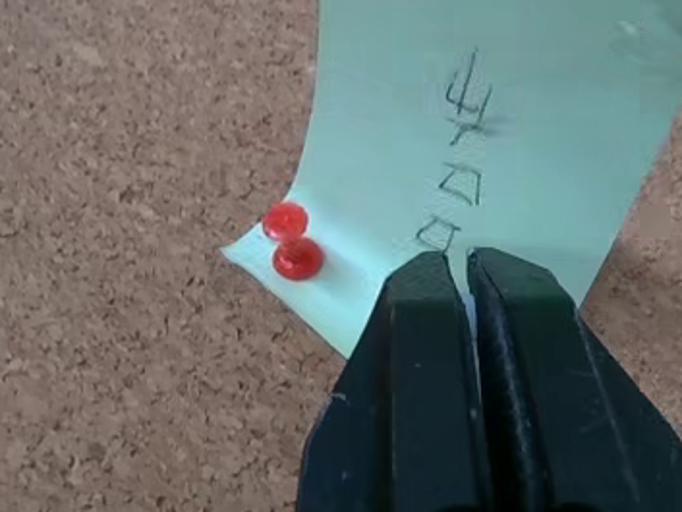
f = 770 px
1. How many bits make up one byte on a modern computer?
Eight bits
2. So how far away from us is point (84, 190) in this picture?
roughly 13.1 cm
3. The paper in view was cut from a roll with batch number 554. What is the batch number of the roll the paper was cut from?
Batch number 554
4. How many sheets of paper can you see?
There is one sheet of paper.
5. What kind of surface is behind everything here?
It is a brown, speckled surface that looks like cork.
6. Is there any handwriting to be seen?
Yes, there are some marks handwritten in dark strokes.
